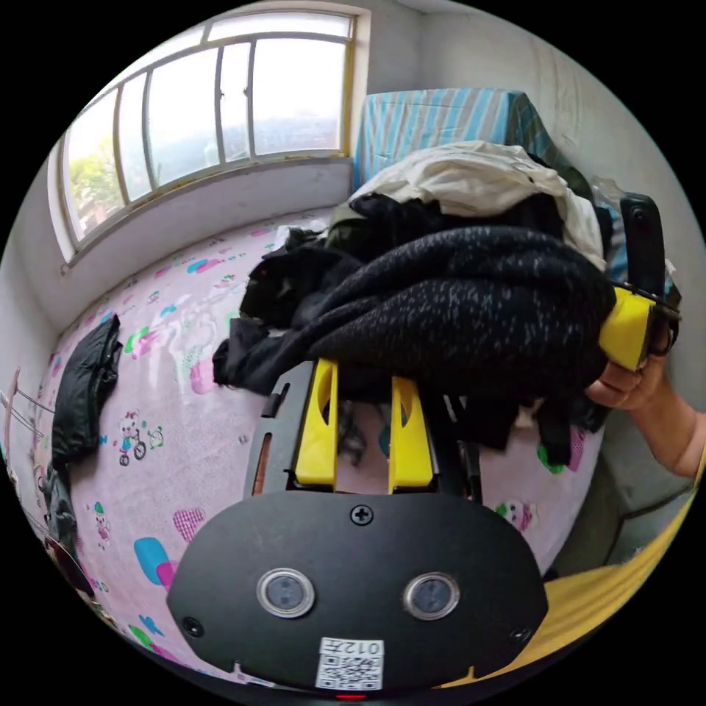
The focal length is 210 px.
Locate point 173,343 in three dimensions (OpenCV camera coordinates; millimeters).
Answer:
(-622, -59, 541)

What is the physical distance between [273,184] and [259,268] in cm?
118.8

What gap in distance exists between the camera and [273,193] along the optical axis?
1153mm

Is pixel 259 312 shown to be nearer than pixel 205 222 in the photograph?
Yes

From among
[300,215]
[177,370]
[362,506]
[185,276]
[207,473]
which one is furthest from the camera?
[300,215]

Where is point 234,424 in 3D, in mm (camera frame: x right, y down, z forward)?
(-272, 144, 405)

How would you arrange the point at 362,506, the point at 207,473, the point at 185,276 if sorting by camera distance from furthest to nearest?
the point at 185,276, the point at 207,473, the point at 362,506

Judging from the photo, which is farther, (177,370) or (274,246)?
(274,246)

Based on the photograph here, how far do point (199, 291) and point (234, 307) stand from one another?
27.4 cm

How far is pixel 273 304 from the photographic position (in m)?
0.581

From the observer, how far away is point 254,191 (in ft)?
3.518

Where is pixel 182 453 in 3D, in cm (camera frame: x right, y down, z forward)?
(-39.5, 21.2, 34.4)

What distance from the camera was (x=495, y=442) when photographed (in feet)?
1.271

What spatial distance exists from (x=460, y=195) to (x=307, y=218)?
1304mm

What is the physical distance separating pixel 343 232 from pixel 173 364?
61.2 cm

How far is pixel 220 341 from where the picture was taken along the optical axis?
552 mm

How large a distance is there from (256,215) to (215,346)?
1279 mm

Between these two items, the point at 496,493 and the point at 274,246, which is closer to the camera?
the point at 496,493

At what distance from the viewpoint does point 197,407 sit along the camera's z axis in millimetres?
418

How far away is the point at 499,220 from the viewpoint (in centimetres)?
31.6

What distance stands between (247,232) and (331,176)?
0.798 meters

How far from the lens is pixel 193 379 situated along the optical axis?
0.464 metres

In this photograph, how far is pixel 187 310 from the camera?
2.108 ft
